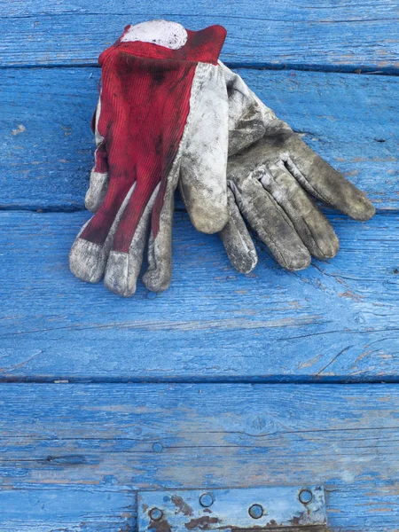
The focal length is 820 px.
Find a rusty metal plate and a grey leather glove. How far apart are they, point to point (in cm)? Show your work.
Rusty metal plate: pixel (232, 509), depth ≈ 73.7 cm
Grey leather glove: pixel (278, 190), depth ≈ 73.2 cm
Gap in the image plane ≈ 29.1 cm
Depth gap = 73.7 − 73.2 = 0.5 cm
Straight-line distance = √(gap in the image plane² + depth gap²) = √(29.1² + 0.5²) = 29.1 cm
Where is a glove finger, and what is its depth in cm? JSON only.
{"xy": [207, 152], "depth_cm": 69.9}
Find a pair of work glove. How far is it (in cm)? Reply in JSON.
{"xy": [202, 159], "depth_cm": 70.0}
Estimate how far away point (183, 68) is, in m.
0.693
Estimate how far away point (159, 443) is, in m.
0.749
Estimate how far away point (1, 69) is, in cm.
79.8
